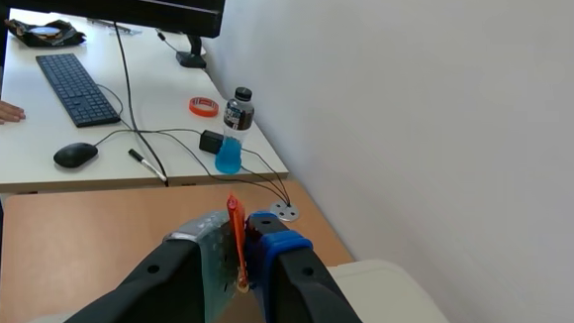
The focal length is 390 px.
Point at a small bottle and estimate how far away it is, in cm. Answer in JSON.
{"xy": [239, 110], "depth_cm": 89.3}
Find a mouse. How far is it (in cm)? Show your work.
Position in the image: (72, 155)
Edges: (57, 164), (93, 145)
Apparent size = √((93 − 57)² + (164 − 145)²) = 41 px
True size ≈ 9.0 cm
Distance = focal length × true size ÷ apparent size = 390 × 9.0 ÷ 41 = 85.6 cm
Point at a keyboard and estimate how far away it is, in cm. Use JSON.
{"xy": [79, 94], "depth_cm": 105.9}
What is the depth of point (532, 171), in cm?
54.7
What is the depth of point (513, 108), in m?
0.562
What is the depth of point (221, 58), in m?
1.464
